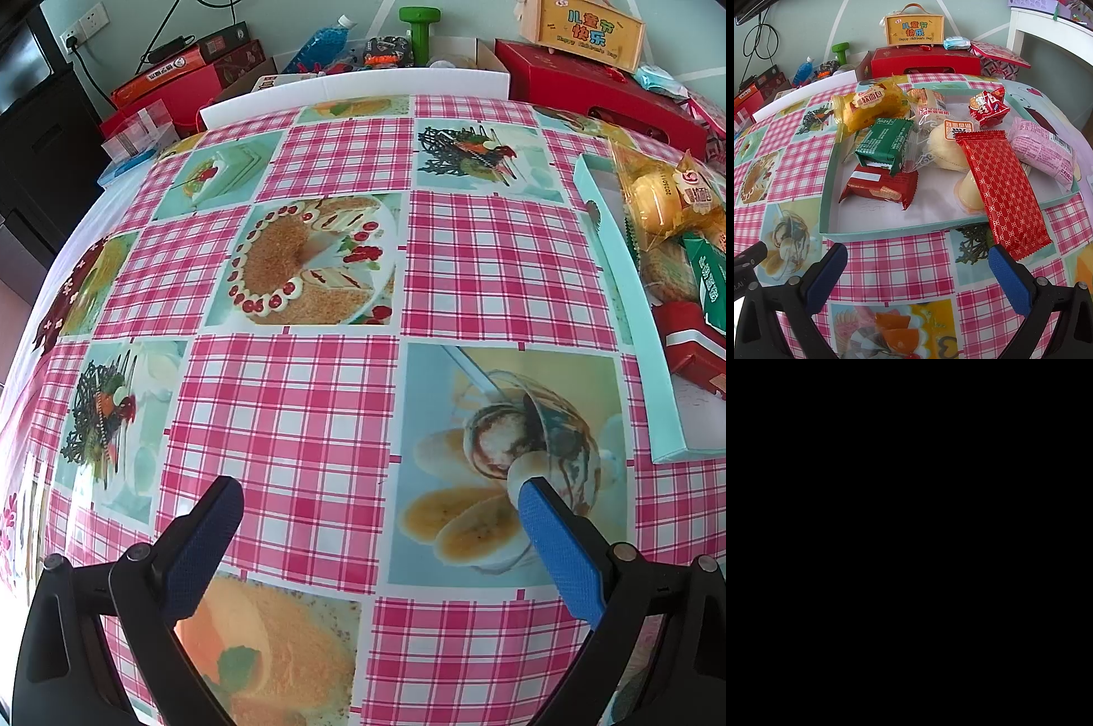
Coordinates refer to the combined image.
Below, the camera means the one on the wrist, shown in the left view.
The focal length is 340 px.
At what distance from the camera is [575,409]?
14.1cm

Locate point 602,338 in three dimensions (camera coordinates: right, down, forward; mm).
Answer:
(130, -15, 154)

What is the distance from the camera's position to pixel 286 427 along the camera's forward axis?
160 mm

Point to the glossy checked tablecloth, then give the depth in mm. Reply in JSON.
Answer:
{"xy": [290, 413], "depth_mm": 163}

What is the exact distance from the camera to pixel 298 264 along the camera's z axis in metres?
0.204

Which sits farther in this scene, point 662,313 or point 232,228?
point 232,228

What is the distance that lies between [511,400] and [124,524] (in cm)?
22.3

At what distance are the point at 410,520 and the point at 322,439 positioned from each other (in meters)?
0.054

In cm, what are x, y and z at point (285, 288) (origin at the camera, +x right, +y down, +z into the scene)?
(-4.6, -4.5, 19.8)

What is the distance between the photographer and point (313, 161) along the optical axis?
0.260 metres

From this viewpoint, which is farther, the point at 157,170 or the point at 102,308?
the point at 157,170

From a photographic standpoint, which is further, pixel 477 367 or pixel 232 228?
pixel 232 228

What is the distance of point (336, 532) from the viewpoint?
5.33 inches

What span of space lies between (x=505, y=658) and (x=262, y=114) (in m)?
0.508

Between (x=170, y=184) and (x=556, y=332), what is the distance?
373 mm

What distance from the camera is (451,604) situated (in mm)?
114

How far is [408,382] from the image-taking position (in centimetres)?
16.0

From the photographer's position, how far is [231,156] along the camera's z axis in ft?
0.934
